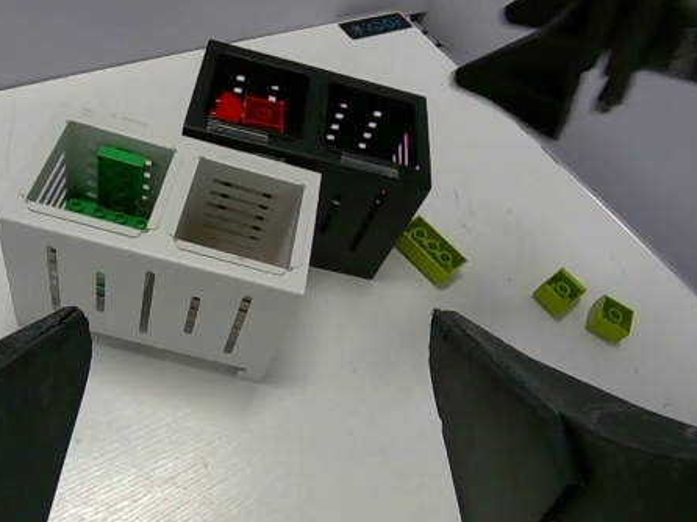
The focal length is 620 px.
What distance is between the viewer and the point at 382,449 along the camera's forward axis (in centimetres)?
47.6

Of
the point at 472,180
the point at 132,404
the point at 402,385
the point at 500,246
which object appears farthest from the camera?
the point at 472,180

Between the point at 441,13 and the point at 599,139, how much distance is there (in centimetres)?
28.4

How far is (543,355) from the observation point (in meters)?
0.579

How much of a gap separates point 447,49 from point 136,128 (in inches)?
23.71

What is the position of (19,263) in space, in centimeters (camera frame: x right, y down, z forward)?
(-20.9, 0.2, 36.9)

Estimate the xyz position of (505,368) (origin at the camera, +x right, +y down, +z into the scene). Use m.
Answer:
(0.026, 0.018, 0.106)

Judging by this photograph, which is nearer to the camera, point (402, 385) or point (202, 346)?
point (202, 346)

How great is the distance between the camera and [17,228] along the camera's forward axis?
34.3 cm

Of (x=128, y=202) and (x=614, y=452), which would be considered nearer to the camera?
(x=614, y=452)

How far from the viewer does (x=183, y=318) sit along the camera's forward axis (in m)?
0.406

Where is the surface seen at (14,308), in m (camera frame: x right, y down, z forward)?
(-0.238, 0.034, 0.414)

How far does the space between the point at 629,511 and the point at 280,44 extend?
0.726m

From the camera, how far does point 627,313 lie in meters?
0.613

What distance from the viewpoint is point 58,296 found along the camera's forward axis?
1.301ft

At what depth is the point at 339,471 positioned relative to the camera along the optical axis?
1.492ft

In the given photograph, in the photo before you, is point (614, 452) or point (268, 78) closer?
point (614, 452)

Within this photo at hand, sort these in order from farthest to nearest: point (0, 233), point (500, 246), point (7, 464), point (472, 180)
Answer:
point (472, 180), point (500, 246), point (0, 233), point (7, 464)

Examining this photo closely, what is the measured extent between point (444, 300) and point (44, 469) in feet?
1.596

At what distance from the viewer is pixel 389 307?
0.555 m

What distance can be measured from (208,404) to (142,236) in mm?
152

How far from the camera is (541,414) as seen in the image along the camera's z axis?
88 mm
